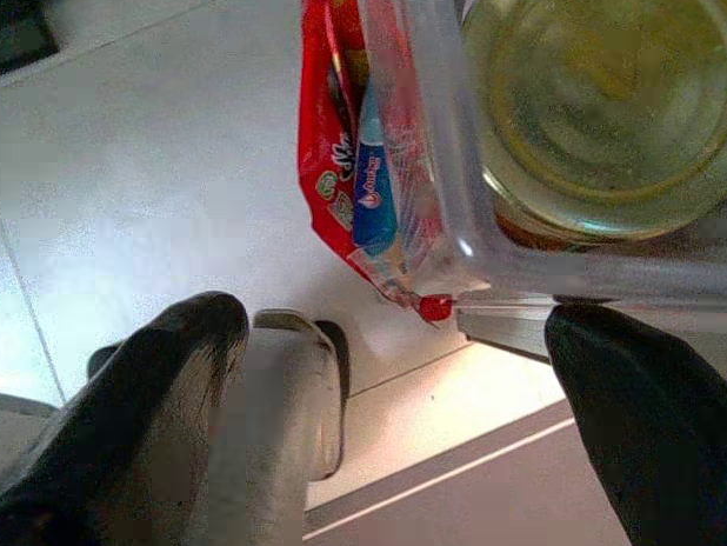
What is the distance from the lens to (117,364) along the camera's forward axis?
6.9 centimetres

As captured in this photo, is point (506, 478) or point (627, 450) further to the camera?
point (506, 478)

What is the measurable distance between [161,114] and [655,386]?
69.9 cm

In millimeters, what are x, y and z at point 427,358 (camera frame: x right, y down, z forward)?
(85, 114, 632)

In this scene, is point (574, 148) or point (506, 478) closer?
point (574, 148)

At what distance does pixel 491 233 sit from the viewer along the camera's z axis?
0.218 ft

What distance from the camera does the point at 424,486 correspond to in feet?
2.070

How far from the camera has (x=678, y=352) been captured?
0.235 ft

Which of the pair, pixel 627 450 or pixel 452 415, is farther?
pixel 452 415

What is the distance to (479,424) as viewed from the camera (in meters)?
0.635

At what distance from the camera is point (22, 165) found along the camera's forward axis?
642 mm

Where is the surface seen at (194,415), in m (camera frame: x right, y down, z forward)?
(-0.027, 0.023, 0.075)

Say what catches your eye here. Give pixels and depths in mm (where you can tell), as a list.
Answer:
- glass jar (584, 98)
- lowest door bin (452, 170): 68 mm

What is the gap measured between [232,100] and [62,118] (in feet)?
0.777

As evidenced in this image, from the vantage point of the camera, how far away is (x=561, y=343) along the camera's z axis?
9.6cm

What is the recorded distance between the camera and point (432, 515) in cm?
63.2

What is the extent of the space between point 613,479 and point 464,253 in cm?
4.8

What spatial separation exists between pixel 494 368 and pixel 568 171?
0.569 meters
